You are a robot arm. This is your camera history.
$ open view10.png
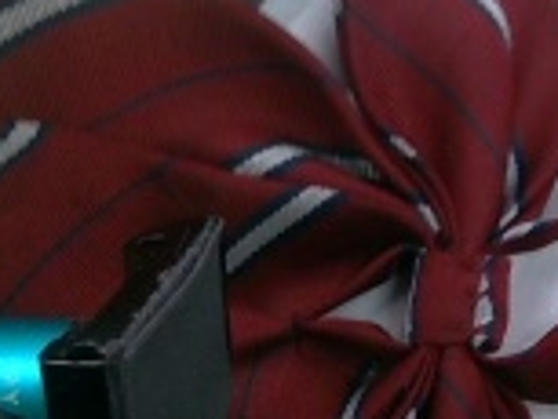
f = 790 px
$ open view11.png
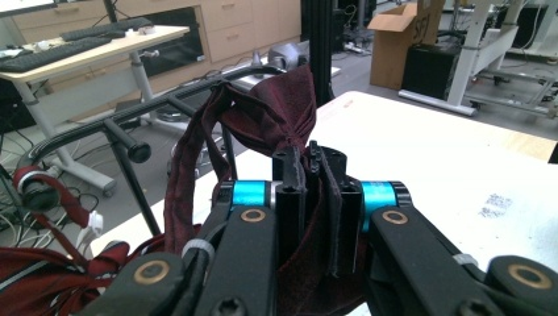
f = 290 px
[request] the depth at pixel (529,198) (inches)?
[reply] 14.0 in
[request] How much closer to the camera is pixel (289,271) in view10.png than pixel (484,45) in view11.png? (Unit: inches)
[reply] 63.5 in
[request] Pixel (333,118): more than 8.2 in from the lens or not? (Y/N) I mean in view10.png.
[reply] N
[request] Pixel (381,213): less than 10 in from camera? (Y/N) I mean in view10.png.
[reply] Y
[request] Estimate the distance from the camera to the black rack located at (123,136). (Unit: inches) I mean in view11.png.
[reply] 6.5 in
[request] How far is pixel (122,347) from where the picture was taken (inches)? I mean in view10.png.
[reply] 2.7 in
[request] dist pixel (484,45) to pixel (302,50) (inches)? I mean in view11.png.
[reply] 51.7 in
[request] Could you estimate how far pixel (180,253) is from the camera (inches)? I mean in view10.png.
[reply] 3.4 in
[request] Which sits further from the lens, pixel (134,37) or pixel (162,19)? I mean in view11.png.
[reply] Pixel (162,19)
